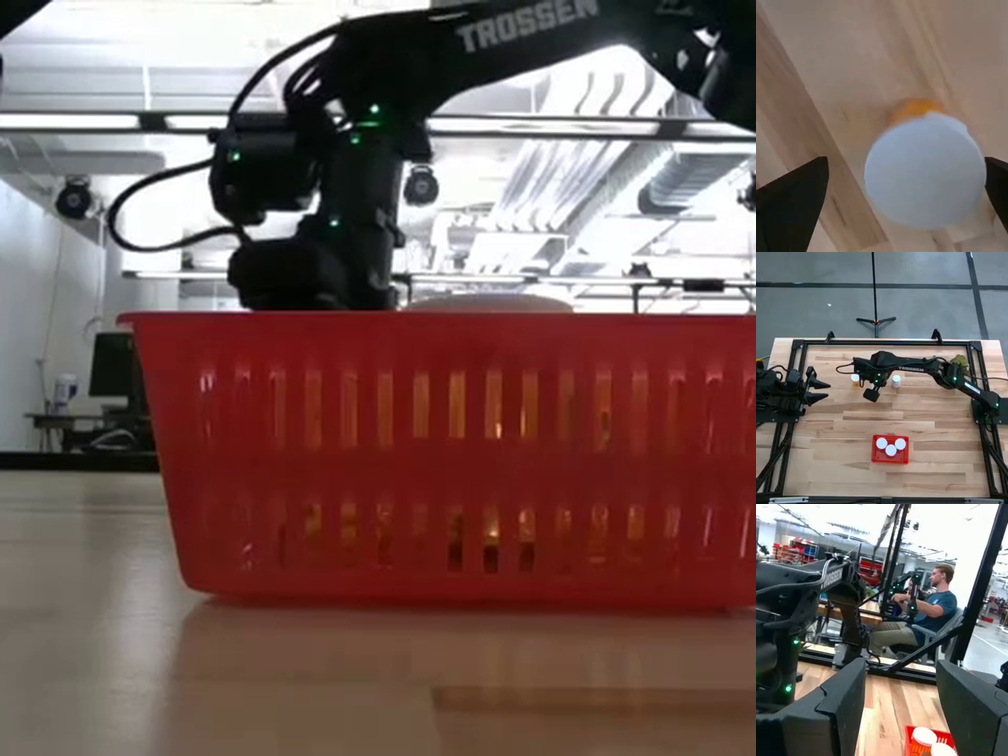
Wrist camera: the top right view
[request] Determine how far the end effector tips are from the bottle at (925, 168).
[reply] 2.8cm
